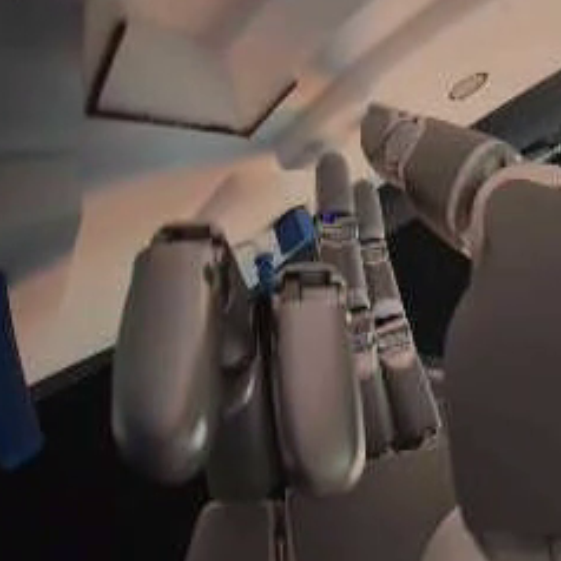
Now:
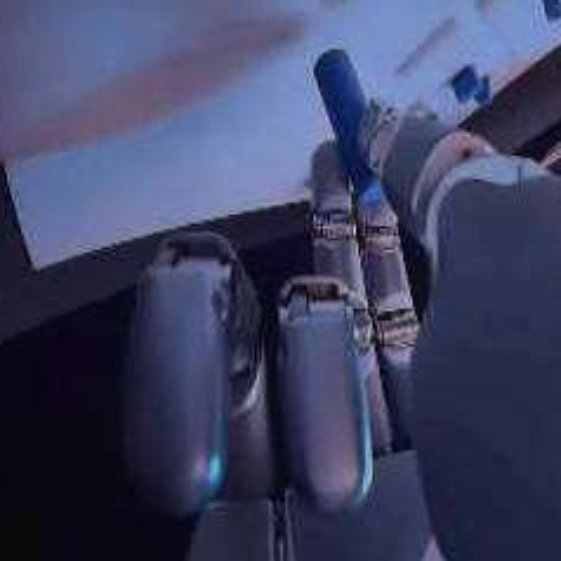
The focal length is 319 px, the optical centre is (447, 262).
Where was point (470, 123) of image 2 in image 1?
hidden
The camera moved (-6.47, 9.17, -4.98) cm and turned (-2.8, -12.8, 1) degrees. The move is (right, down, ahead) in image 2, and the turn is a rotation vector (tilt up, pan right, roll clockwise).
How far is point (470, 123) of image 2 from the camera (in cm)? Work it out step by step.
Same point in image 1: hidden, so can't triangulate
Estimated depth ~ 38.3 cm
